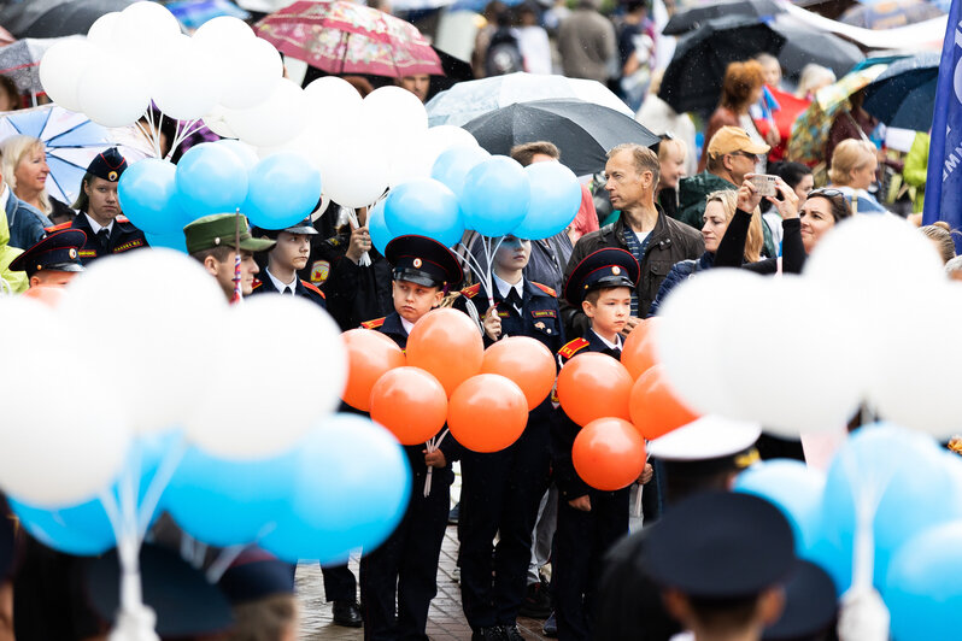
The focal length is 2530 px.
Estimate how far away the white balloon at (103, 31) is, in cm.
1420.3
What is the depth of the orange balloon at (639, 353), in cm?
1117.2
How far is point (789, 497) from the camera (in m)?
6.297
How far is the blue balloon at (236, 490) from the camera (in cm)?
573.0
